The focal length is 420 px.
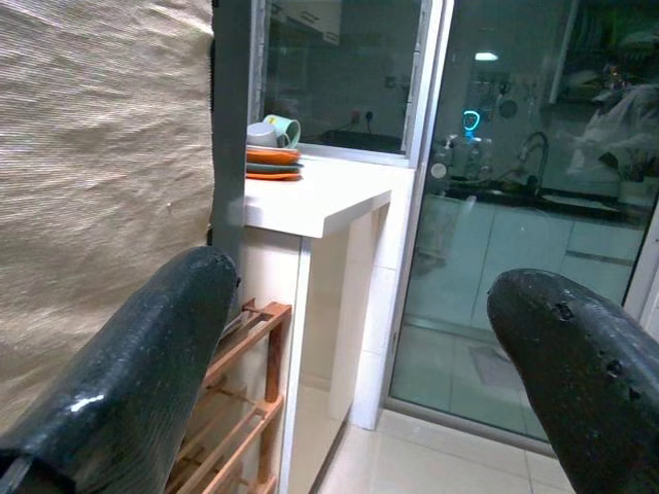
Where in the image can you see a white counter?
(318, 201)

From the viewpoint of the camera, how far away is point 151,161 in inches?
13.77

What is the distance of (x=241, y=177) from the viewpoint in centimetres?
49.2

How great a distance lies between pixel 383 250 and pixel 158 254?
773 millimetres

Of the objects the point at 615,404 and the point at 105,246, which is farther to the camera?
the point at 105,246

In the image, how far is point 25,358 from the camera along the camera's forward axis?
27.5cm

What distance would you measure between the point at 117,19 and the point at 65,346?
0.24 m

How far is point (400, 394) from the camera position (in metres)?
1.31

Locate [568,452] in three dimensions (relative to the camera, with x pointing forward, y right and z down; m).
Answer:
(0.073, 0.042, 0.037)

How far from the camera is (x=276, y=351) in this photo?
2.263 ft

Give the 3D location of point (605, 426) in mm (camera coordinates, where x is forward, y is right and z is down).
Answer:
(65, 43, 29)

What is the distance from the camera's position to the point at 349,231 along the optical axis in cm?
85.3

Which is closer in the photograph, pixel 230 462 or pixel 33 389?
pixel 33 389

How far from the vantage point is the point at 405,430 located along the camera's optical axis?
1.23 meters

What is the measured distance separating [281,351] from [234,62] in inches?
18.07

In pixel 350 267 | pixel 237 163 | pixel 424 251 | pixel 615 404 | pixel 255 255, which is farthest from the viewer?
pixel 424 251

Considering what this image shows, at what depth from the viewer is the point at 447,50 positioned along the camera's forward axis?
1036mm

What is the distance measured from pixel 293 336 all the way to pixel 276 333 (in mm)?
39
